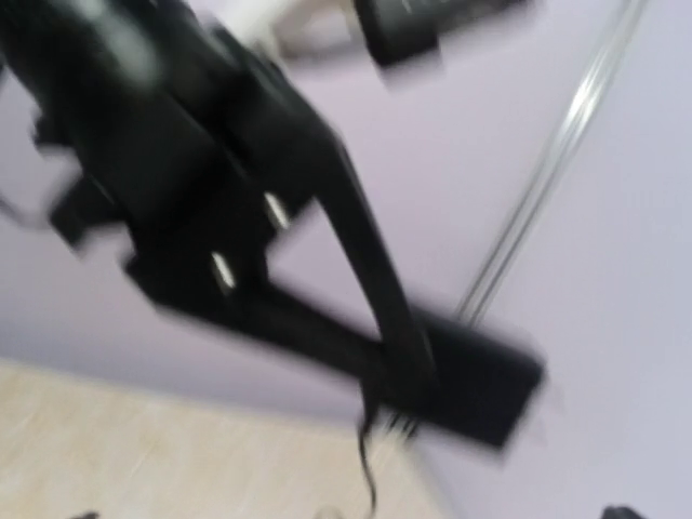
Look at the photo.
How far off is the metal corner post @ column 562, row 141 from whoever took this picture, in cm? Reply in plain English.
The estimated depth of the metal corner post @ column 562, row 141 from the camera is 76.9 cm.

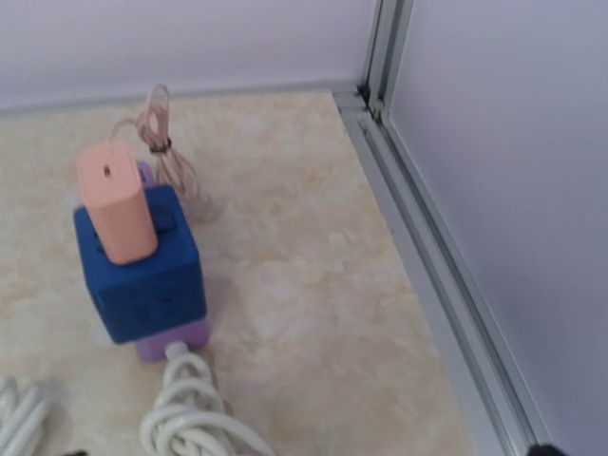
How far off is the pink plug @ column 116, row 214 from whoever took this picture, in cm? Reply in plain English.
The estimated depth of the pink plug @ column 116, row 214 from the camera is 20.8 cm.

